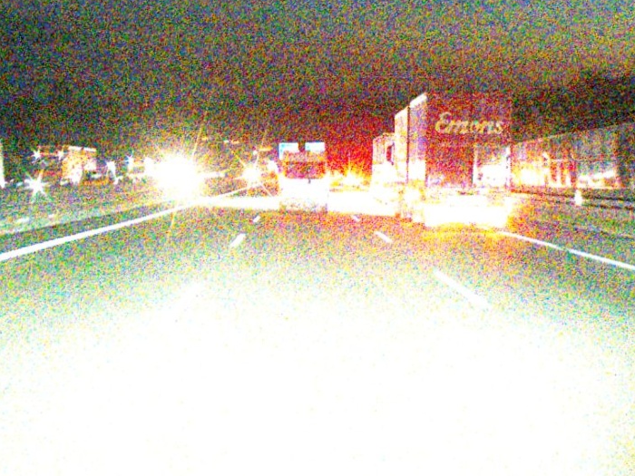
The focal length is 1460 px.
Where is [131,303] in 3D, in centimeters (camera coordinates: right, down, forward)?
(-225, 75, 1782)

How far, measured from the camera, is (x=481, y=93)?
42.0 m

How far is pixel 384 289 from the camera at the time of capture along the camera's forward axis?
20690 mm

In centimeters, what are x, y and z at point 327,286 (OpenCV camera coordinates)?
(15, 66, 2101)

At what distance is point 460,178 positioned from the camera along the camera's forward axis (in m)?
42.2

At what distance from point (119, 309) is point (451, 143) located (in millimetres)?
26041

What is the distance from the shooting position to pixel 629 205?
45.4 meters

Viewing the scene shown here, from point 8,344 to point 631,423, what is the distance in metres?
6.34

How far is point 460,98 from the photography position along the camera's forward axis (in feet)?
138

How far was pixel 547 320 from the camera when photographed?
1651cm

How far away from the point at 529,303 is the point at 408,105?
3235 cm

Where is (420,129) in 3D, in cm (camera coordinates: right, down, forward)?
(326, -328, 4612)

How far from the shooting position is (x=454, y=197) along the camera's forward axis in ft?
139

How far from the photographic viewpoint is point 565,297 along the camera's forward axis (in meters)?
19.7

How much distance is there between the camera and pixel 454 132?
42.1m
